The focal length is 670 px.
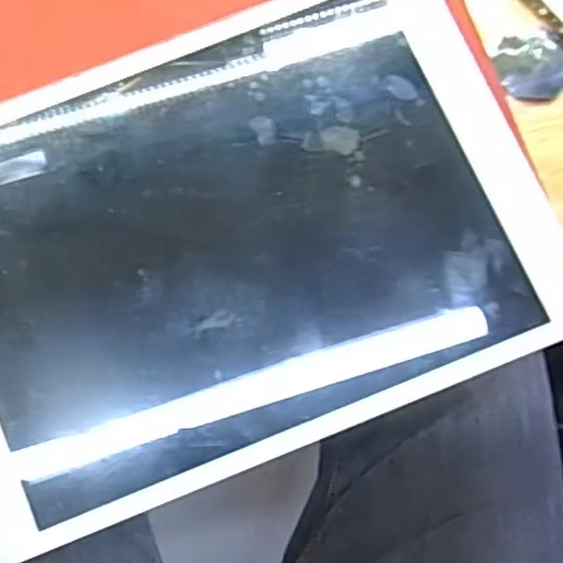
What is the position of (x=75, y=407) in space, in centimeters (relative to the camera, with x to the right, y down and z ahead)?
(-7.7, 4.7, 23.8)

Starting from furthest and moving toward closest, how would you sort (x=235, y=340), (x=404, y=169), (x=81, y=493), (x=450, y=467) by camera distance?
(x=450, y=467) → (x=404, y=169) → (x=235, y=340) → (x=81, y=493)

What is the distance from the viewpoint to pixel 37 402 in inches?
9.26

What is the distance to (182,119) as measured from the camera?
27.4 cm

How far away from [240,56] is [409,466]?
28.7 centimetres

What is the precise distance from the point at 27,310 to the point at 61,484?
0.07m

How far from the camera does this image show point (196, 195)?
266mm

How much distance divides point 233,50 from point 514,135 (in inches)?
4.56

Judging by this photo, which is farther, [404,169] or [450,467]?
[450,467]

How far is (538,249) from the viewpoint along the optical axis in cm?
27.8

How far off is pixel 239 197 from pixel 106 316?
6.9 cm

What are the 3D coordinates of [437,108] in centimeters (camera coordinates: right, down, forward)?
(5.9, -6.6, 28.9)

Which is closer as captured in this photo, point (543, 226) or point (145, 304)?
point (145, 304)

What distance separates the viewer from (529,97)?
0.31m

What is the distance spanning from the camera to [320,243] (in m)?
0.27

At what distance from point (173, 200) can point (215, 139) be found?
30mm

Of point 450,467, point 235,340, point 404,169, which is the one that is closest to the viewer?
point 235,340

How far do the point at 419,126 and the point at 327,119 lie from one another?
0.04 metres

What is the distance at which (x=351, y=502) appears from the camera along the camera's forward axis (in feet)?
1.50

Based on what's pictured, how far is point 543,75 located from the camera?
12.37 inches

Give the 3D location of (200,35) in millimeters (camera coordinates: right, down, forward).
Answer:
(-34, -98, 284)

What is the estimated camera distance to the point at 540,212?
0.28 m

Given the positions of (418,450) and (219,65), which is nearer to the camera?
(219,65)
